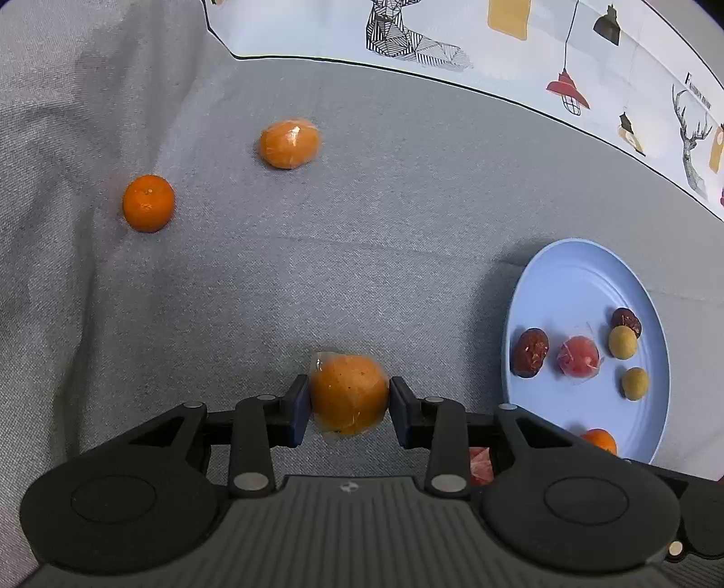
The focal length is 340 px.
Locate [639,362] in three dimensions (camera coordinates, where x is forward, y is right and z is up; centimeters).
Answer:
(21.4, 25.4, -5.4)

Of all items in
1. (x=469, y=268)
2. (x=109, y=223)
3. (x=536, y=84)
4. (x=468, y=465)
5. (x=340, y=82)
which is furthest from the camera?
(x=536, y=84)

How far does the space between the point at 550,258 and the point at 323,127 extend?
0.649 feet

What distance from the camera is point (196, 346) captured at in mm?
175

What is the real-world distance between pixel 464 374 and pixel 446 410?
108 millimetres

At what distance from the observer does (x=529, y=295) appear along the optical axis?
8.16 inches

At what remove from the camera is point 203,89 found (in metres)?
0.228

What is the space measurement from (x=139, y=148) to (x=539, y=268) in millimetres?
288

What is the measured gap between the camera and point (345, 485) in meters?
0.060

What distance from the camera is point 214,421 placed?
8.8 centimetres

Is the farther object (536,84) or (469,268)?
(536,84)

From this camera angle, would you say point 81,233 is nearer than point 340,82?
Yes

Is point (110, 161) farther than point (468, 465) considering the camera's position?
Yes

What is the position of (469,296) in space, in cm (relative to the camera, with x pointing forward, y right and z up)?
(21.2, 7.6, 0.4)

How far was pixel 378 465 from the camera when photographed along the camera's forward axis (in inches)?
6.71

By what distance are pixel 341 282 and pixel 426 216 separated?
0.079 metres

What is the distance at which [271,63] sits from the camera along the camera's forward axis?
257mm

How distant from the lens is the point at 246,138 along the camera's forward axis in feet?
0.737

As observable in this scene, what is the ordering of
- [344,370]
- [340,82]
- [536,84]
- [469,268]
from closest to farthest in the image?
[344,370] → [469,268] → [340,82] → [536,84]

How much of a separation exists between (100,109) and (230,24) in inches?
8.06

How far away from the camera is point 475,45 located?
29.9 cm

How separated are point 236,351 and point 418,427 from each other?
11.8cm

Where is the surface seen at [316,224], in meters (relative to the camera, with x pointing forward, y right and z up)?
(0.210, -0.023, 0.050)
